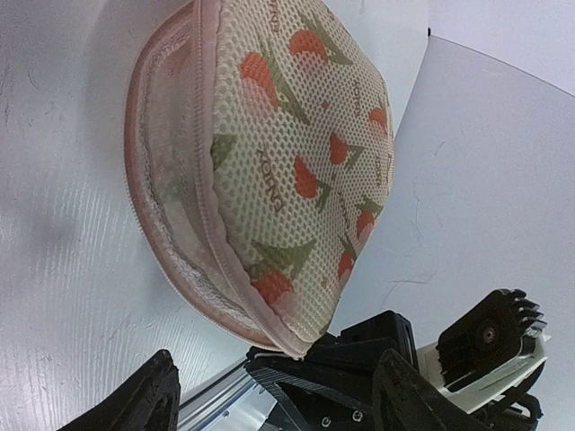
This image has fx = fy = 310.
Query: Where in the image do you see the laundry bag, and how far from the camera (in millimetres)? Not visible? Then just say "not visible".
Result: [296, 162], 117 millimetres
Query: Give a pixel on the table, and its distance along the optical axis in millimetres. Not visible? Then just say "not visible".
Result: [63, 269], 101 millimetres
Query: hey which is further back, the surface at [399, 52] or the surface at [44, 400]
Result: The surface at [399, 52].
